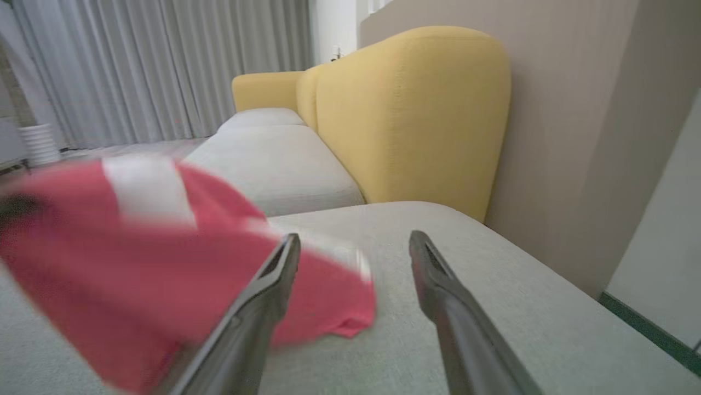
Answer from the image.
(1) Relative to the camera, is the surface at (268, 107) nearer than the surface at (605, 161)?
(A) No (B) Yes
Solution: A
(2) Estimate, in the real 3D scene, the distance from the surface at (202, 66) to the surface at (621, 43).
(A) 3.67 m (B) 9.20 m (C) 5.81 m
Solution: A
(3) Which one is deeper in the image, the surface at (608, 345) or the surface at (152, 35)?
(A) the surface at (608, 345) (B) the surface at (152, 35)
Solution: B
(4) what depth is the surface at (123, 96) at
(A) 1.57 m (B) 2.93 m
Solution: B
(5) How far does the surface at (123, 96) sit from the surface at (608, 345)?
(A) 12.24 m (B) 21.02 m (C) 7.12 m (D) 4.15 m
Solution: D
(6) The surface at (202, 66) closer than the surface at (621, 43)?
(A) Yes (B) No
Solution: B
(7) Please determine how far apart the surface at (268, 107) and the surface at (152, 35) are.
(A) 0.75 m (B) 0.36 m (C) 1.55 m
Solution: C
